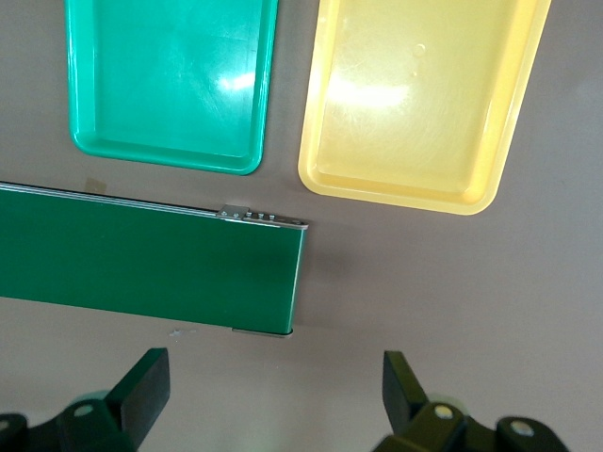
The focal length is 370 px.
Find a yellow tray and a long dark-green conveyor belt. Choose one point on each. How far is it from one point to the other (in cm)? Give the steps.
Yellow tray: pixel (425, 93), depth ≈ 47.2 cm
Long dark-green conveyor belt: pixel (141, 255), depth ≈ 46.7 cm
Gap across the image ≈ 42.3 cm
Depth gap = 47.2 − 46.7 = 0.5 cm
Distance = √(gap across the image² + depth gap²) = √(42.3² + 0.5²) = 42.3 cm
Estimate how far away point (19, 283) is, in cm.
48.0
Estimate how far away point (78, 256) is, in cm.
46.9
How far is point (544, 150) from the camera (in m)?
0.487
